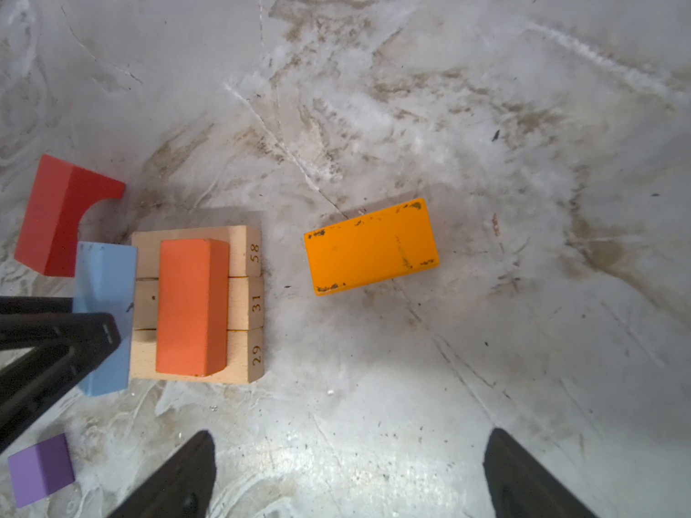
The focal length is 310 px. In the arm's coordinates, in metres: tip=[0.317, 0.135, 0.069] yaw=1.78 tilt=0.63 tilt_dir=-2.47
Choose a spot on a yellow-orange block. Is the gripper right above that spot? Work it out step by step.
Yellow-orange block: at (370, 246)
Where the gripper would land: (382, 393)
Offset right in the picture ~ -0.002 m
Offset up in the picture ~ 0.065 m
Picture right, in the arm's axes = (cos(yaw), sin(yaw)) = (cos(1.78), sin(1.78)) = (-0.208, 0.978)
Picture up, in the arm's axes = (-sin(yaw), cos(yaw)) = (-0.978, -0.208)
Move = offset right * picture right + offset up * picture up = -0.002 * (-0.208, 0.978) + 0.065 * (-0.978, -0.208) = (-0.063, -0.015) m
Target = tip + move = (0.317, 0.135) + (-0.063, -0.015) = (0.254, 0.120) m
Distance to move = sqrt((-0.063)**2 + (-0.015)**2) = 0.065 m
Lined up (within 0.02 m)? 0.065 >= 0.02, so no
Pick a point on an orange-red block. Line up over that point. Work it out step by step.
Orange-red block: at (193, 308)
Where the gripper would land: (382, 393)
Offset right in the picture ~ -0.083 m
Offset up in the picture ~ 0.038 m
Picture right, in the arm's axes = (cos(yaw), sin(yaw)) = (cos(1.78), sin(1.78)) = (-0.208, 0.978)
Picture up, in the arm's axes = (-sin(yaw), cos(yaw)) = (-0.978, -0.208)
Move = offset right * picture right + offset up * picture up = -0.083 * (-0.208, 0.978) + 0.038 * (-0.978, -0.208) = (-0.020, -0.089) m
Target = tip + move = (0.317, 0.135) + (-0.020, -0.089) = (0.297, 0.046) m
Distance to move = sqrt((-0.020)**2 + (-0.089)**2) = 0.091 m
Lined up already (within 0.02 m)? 0.091 >= 0.02, so no
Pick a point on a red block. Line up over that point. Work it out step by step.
Red block: at (57, 214)
Where the gripper would land: (382, 393)
Offset right in the picture ~ -0.174 m
Offset up in the picture ~ 0.087 m
Picture right, in the arm's axes = (cos(yaw), sin(yaw)) = (cos(1.78), sin(1.78)) = (-0.208, 0.978)
Picture up, in the arm's axes = (-sin(yaw), cos(yaw)) = (-0.978, -0.208)
Move = offset right * picture right + offset up * picture up = -0.174 * (-0.208, 0.978) + 0.087 * (-0.978, -0.208) = (-0.049, -0.188) m
Target = tip + move = (0.317, 0.135) + (-0.049, -0.188) = (0.268, -0.053) m
Distance to move = sqrt((-0.049)**2 + (-0.188)**2) = 0.194 m
Lined up already (within 0.02 m)? 0.194 >= 0.02, so no
